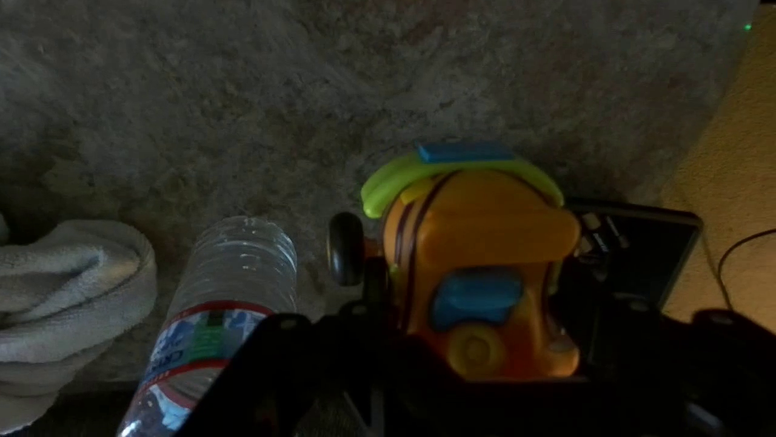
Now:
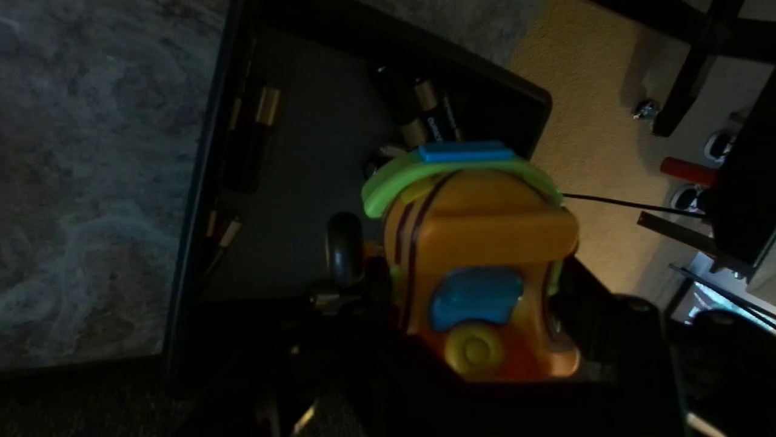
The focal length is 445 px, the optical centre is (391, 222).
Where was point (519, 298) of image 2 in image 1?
moved
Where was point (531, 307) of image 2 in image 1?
moved
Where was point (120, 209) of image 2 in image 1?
hidden
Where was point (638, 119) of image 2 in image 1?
out of view
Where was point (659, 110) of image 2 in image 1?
out of view
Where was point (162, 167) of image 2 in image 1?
hidden
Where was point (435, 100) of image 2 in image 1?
[599, 222]
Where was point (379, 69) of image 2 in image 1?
hidden
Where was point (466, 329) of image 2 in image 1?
moved
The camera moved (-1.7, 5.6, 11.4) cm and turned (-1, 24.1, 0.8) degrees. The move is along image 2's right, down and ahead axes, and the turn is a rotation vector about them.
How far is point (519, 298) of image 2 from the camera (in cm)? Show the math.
Same point in image 1: it moved, so can't triangulate
Depth ~ 15.0 cm
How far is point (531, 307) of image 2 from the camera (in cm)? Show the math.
Same point in image 1: it moved, so can't triangulate
Depth ~ 15.0 cm
